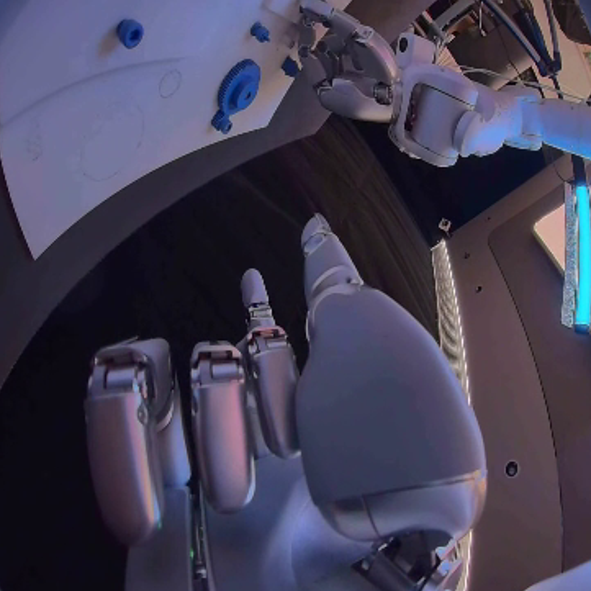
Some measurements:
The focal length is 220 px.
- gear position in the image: (x=238, y=89)
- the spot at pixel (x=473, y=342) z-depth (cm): 130
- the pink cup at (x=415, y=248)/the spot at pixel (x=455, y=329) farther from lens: Not in view
